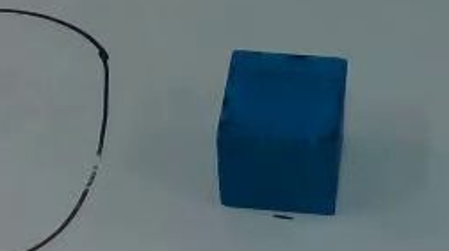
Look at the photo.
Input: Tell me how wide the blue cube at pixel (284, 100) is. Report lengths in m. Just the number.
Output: 0.049
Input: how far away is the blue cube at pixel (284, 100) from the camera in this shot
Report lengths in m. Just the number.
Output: 0.442
